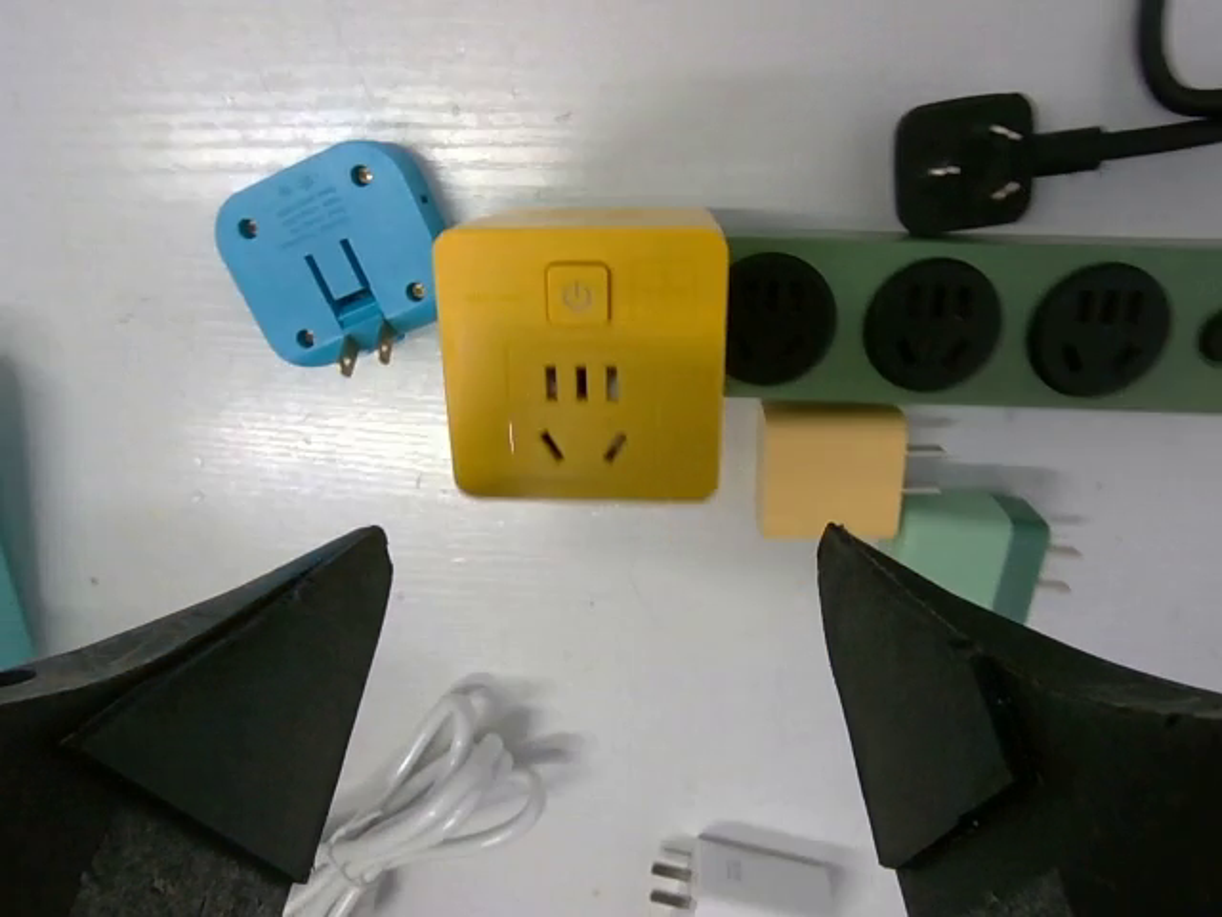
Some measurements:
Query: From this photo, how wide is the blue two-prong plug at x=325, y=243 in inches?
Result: About 2.6 inches.
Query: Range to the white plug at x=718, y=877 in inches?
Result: Estimated at 11.6 inches.
